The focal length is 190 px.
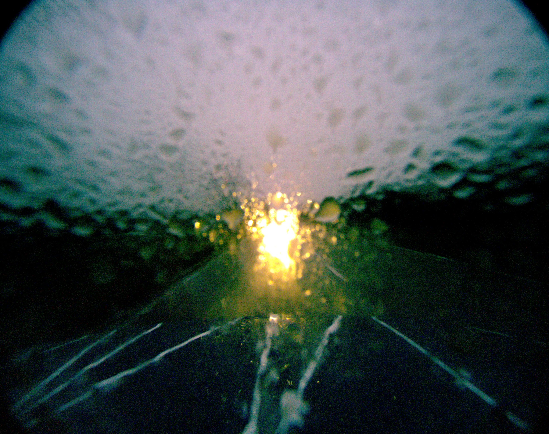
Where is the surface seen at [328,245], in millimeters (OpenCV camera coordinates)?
(2956, 1453, 10809)

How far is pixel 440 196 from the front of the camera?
12.2 metres

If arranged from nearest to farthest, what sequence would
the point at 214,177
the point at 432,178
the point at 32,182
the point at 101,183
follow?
the point at 32,182, the point at 101,183, the point at 432,178, the point at 214,177

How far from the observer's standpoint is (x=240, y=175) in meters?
26.9

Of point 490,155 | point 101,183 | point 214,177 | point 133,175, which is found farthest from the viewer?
point 214,177

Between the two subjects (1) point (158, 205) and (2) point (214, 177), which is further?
(2) point (214, 177)

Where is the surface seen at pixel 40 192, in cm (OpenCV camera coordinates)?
(-748, -84, 614)

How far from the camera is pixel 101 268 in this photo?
703cm

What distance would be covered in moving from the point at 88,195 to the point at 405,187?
804 inches

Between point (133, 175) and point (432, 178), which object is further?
point (432, 178)

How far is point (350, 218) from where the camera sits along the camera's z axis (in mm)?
26172

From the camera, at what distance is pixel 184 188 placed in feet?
45.4

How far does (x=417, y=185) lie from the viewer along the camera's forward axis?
1463cm

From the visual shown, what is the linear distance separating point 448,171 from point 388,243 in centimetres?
927

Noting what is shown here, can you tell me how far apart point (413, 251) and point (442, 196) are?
6.65 metres

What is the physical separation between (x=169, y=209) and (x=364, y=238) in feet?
48.9

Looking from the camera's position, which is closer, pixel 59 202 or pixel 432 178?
pixel 59 202

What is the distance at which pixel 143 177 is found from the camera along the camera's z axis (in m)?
13.1

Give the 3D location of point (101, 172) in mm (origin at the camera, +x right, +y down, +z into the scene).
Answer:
(-6701, -1786, 7418)

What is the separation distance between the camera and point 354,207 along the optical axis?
25980 millimetres

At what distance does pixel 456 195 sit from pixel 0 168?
19.3 metres

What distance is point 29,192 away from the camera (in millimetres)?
6047

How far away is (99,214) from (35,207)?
1.61 m
